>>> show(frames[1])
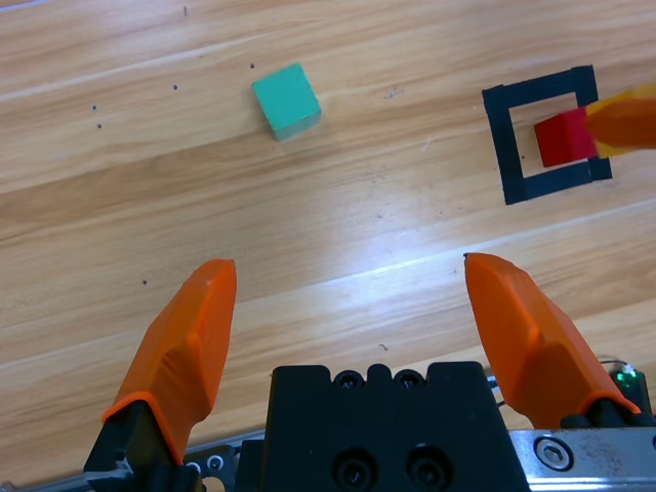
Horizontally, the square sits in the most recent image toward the right.
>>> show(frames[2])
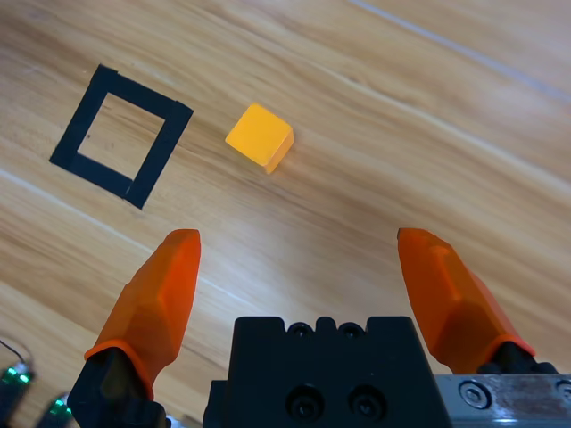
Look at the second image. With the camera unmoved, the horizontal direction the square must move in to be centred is right.
